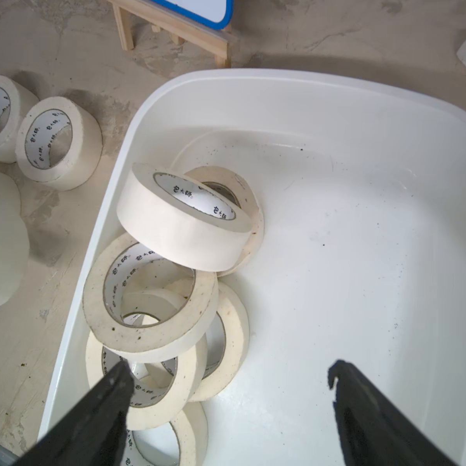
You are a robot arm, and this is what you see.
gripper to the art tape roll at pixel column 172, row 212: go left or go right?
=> Left
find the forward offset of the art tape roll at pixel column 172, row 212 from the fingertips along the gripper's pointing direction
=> 0.110 m
